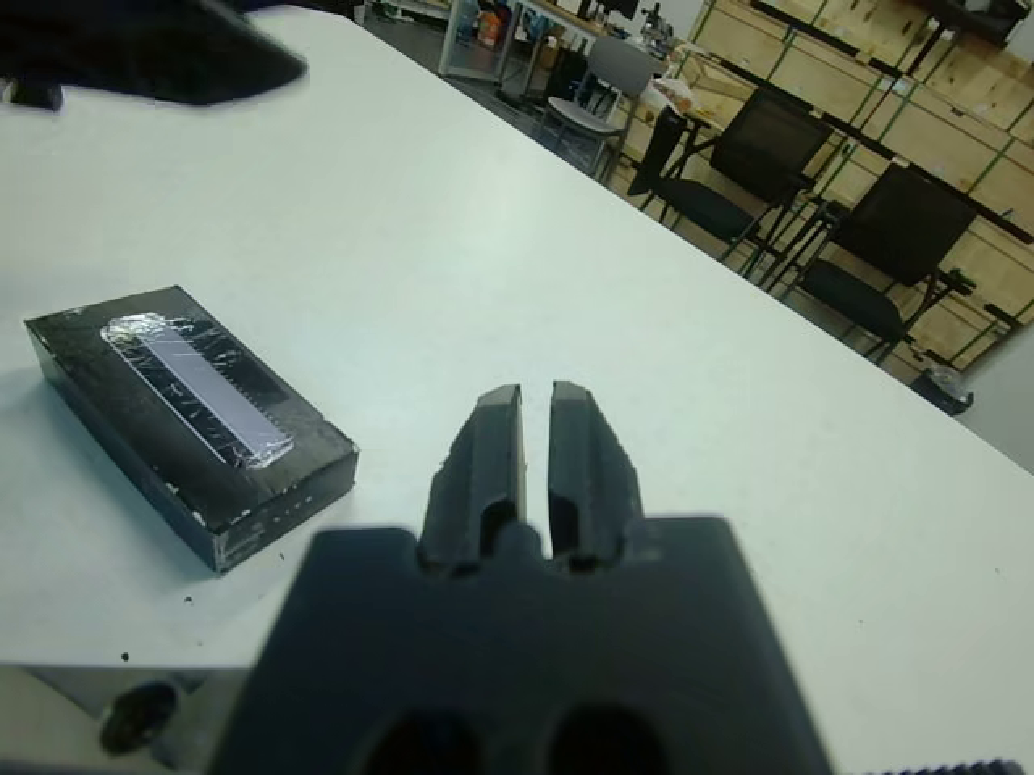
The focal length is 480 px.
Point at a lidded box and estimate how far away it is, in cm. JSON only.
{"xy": [196, 423], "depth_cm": 16.7}
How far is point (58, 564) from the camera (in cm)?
14.0
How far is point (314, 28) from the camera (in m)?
0.669
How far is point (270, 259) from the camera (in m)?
0.280
